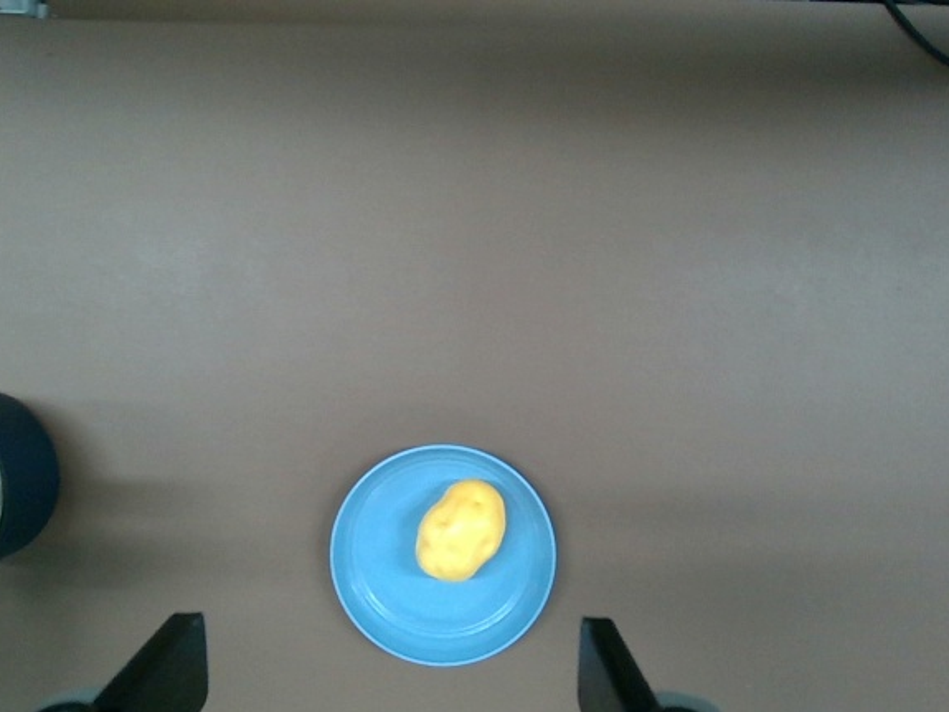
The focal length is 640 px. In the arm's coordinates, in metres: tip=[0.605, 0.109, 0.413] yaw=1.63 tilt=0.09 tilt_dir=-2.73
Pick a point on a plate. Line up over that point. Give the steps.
Plate: at (428, 620)
Going straight down, the gripper lands at: (439, 450)
Error right in the image ≈ -0.013 m
Error up in the image ≈ -0.156 m
Image right, in the arm's axes = (cos(yaw), sin(yaw)) = (cos(1.63), sin(1.63)) = (-0.059, 0.998)
Image up, in the arm's axes = (-sin(yaw), cos(yaw)) = (-0.998, -0.059)
Move = error right × image right + error up × image up = -0.013 × (-0.059, 0.998) + (-0.156) × (-0.998, -0.059) = (0.156, -0.004) m
Goal = tip + move = (0.605, 0.109) + (0.156, -0.004) = (0.761, 0.105) m
Distance to move = √(0.156² + (-0.004)²) = 0.156 m
Lined up to begin with (within 0.02 m)? 0.156 ≥ 0.02, so no
